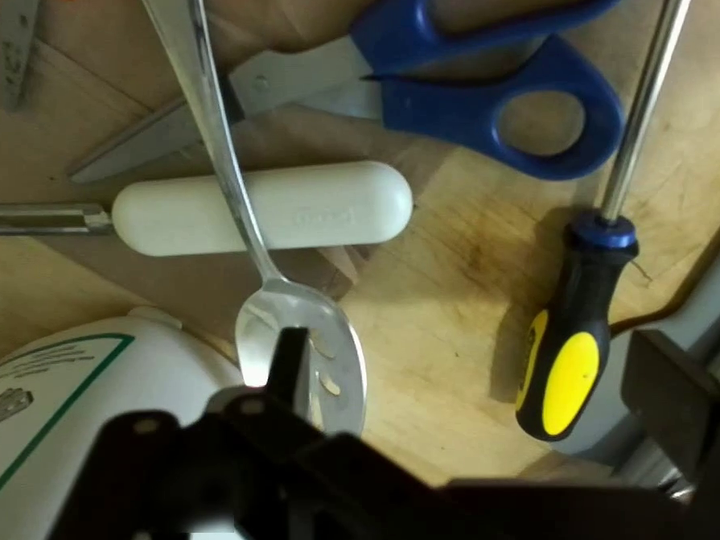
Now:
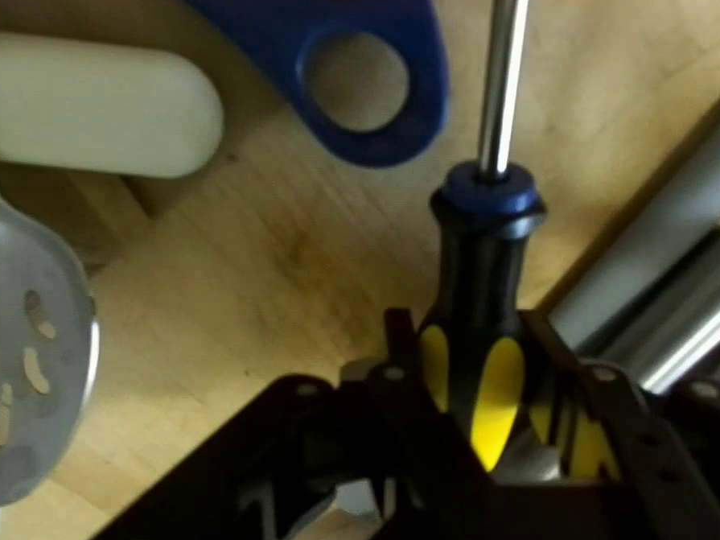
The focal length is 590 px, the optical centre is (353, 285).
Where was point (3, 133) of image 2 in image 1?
[273, 232]
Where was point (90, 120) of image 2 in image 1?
[321, 212]
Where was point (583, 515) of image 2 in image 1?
on the gripper
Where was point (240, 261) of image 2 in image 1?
[436, 276]
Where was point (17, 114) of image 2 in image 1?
[278, 219]
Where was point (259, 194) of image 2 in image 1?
[439, 227]
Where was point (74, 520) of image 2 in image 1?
hidden
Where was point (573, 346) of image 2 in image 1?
out of view
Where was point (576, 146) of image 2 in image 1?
[695, 135]
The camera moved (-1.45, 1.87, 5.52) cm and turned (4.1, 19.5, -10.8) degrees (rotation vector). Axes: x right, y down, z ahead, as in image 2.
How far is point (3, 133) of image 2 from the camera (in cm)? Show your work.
Same point in image 1: (273, 232)
Lens distortion: small
Without the rotation = (273, 232) rotated by (-4.1, -19.5, 10.8) degrees = (61, 235)
Shift in y = 235 − 133 = 102 px
Pixels from centre = 235 − 285 = -50 px
Depth = (focal length × move down − pixels from centre × move ahead) / shift = (590 × 1.87 − (-50) × 5.52) / 102 = (1103.3 − (-276)) / 102 = 1379.3 / 102 = 13.5 cm
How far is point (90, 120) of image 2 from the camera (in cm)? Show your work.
Same point in image 1: (321, 212)
Lens distortion: small
Without the rotation = (321, 212) rotated by (-4.1, -19.5, 10.8) degrees = (121, 226)
Shift in y = 226 − 120 = 106 px
Pixels from centre = 226 − 285 = -59 px
Depth = (focal length × move down − pixels from centre × move ahead) / shift = (590 × 1.87 − (-59) × 5.52) / 106 = (1103.3 − (-325.68)) / 106 = 1428.98 / 106 = 13.5 cm
